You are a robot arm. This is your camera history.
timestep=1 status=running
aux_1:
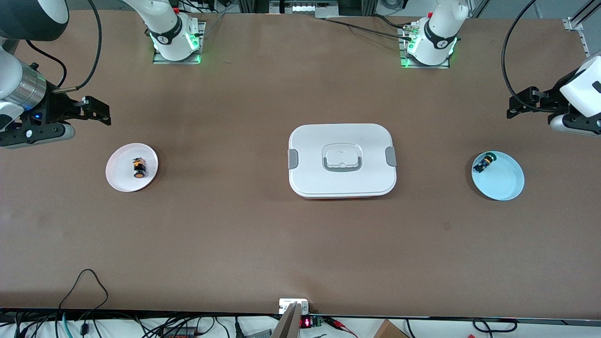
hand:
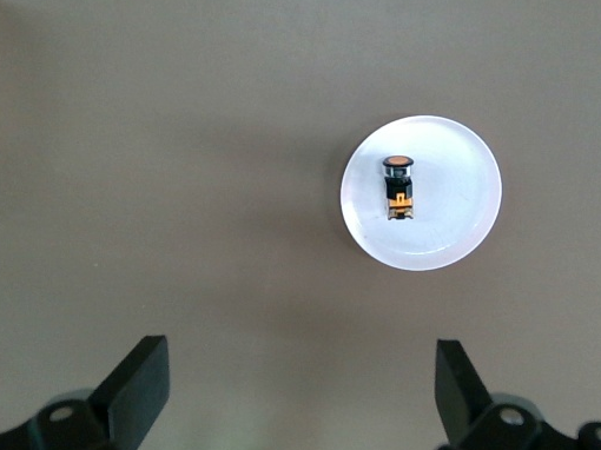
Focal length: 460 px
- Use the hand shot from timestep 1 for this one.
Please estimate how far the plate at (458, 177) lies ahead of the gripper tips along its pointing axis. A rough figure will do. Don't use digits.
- Thirty-seven centimetres.
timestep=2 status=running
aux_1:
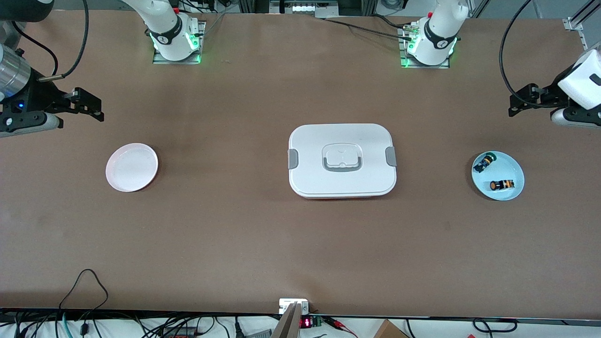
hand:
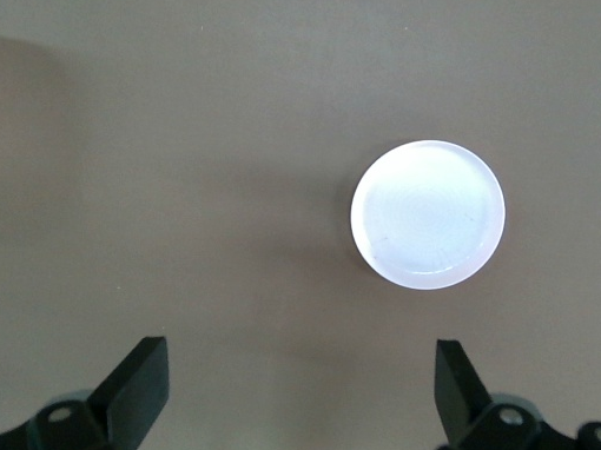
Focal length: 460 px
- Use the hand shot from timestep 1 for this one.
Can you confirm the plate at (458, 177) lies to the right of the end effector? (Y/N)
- Y.
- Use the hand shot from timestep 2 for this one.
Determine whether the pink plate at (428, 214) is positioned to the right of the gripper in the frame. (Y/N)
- Y.
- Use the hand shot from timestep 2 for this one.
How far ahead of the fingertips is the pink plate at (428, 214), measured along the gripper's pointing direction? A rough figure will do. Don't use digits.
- Forty centimetres.
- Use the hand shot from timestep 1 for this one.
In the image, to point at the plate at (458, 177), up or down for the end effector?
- Up.
